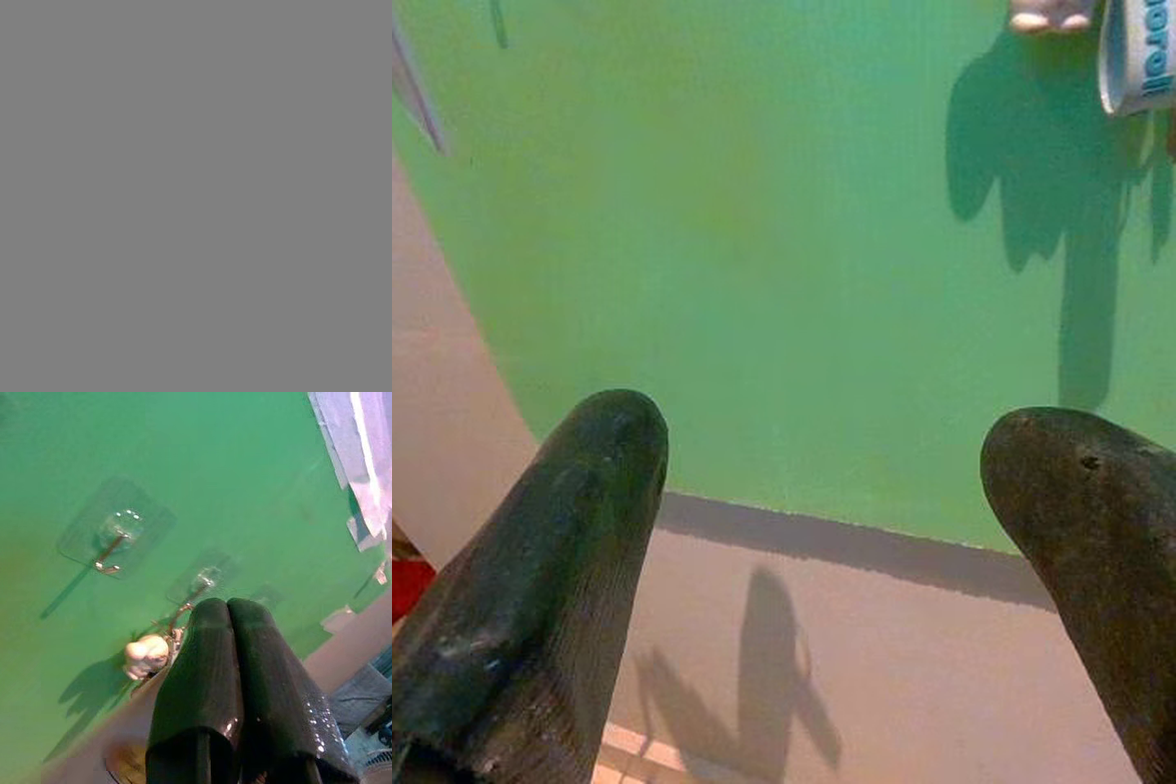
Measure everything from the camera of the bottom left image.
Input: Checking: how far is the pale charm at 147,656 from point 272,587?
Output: ~115 millimeters
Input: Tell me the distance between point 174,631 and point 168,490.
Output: ~114 millimeters
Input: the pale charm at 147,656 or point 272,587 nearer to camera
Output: The pale charm at 147,656
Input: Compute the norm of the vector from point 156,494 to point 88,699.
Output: ~170 millimeters
